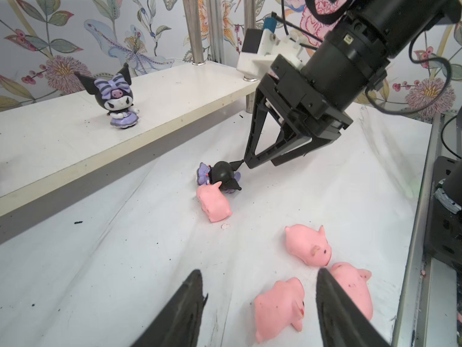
1. If the pink pig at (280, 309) started tipping sideways toward the purple figurine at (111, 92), which side of the pink pig, right or left as the camera sees it, would need a brace?
A) left
B) right
A
2. To carry something from the pink pig over to the purple figurine, which direction in the camera image does the arm travel, right or left?
A) left
B) right
A
3. If the photo is cropped starting at the lower edge, would the pink pig be removed before the purple figurine?
A) yes
B) no
A
